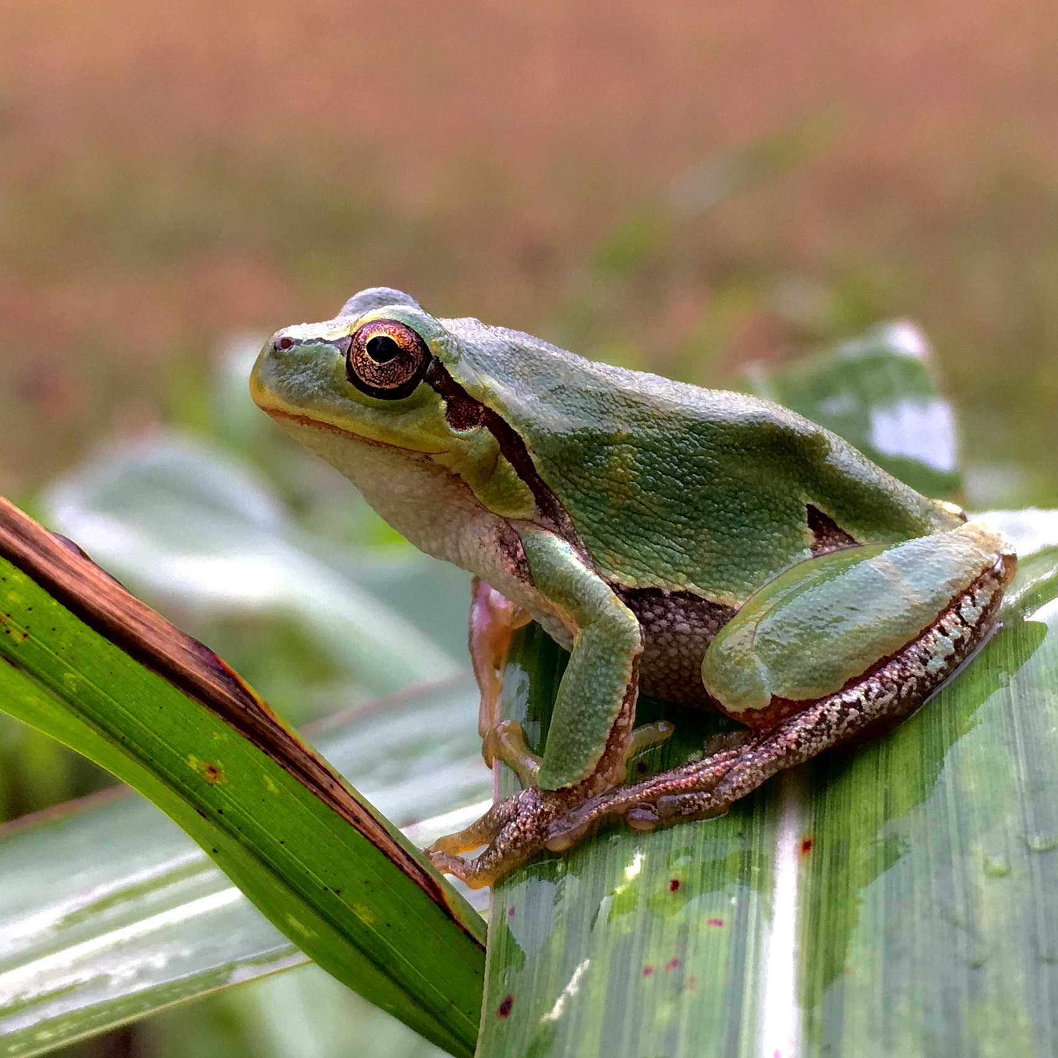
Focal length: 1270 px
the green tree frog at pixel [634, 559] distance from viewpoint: 7 centimetres.
